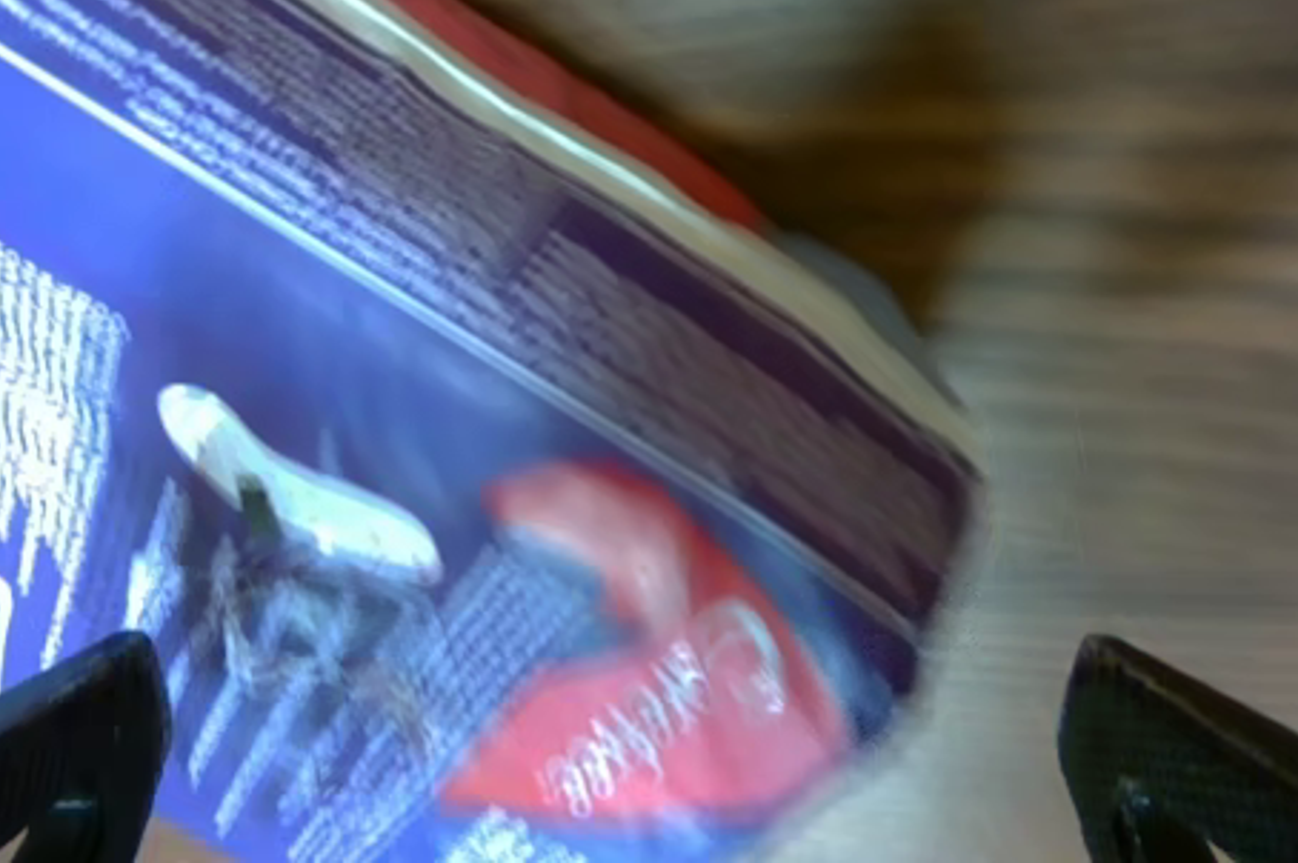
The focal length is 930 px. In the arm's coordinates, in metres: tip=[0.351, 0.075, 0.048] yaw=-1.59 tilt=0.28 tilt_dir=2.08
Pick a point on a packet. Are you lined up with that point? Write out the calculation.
Packet: at (361, 390)
Where the gripper would land: (611, 670)
Offset right in the image ~ -0.028 m
Offset up in the image ~ 0.026 m
Image right, in the arm's axes = (cos(yaw), sin(yaw)) = (cos(-1.59), sin(-1.59)) = (-0.019, -1.000)
Image up, in the arm's axes = (-sin(yaw), cos(yaw)) = (1.000, -0.019)
Move = offset right * image right + offset up * image up = -0.028 * (-0.019, -1.000) + 0.026 * (1.000, -0.019) = (0.027, 0.028) m
Target = tip + move = (0.351, 0.075) + (0.027, 0.028) = (0.378, 0.103) m
Distance to move = sqrt(0.027**2 + 0.028**2) = 0.039 m
Lined up (within 0.02 m)? 0.039 >= 0.02, so no
